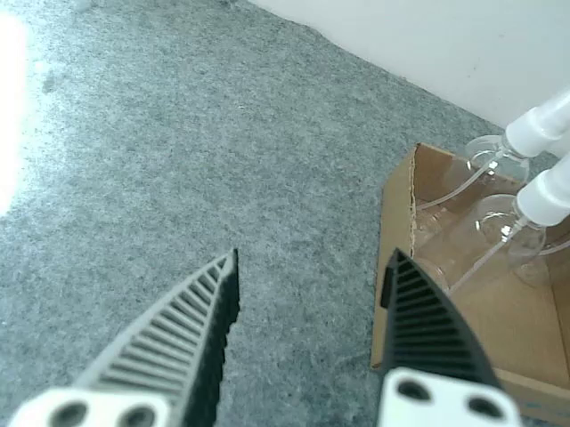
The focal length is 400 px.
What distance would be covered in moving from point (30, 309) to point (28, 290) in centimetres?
1.1

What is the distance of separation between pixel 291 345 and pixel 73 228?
0.149 meters

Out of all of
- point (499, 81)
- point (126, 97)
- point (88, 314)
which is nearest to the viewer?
point (88, 314)

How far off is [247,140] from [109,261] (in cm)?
13.7

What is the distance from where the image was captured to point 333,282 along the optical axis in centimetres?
26.7

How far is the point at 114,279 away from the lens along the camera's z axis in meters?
0.231

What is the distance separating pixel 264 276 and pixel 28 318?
130 mm

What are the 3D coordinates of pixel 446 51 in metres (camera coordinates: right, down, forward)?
(0.190, -0.196, 0.478)

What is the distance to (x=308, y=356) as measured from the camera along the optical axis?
238 millimetres

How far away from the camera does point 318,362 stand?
0.778 feet

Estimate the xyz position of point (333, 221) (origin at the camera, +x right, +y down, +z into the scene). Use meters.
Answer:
(0.034, 0.003, 0.290)

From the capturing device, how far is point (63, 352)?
0.204m

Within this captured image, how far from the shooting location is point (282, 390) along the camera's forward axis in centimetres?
22.6

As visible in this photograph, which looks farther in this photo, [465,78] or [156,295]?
[465,78]

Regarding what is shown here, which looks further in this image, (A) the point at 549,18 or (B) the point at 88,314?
(A) the point at 549,18

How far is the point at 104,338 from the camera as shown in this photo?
213mm

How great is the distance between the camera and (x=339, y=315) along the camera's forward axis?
0.840 ft

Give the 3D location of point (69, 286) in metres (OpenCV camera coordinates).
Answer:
(-0.119, 0.039, 0.223)

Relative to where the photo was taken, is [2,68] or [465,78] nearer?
[2,68]

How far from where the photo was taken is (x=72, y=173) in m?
0.265

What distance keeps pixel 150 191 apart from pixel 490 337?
0.863 ft

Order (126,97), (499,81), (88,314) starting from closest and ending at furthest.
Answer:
(88,314)
(126,97)
(499,81)

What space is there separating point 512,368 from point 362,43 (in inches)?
15.34
